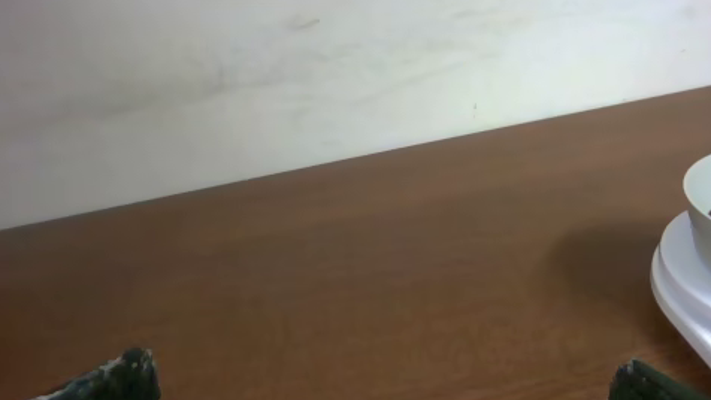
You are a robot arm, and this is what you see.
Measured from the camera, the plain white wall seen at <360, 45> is 0.559 m away.
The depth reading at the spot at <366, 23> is 0.548 m.
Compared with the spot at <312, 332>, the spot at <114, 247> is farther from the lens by 0.191 m.
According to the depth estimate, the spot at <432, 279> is 0.373 m from the camera.
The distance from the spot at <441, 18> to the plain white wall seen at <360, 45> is 0.096 m.
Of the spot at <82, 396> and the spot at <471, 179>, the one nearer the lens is the spot at <82, 396>.
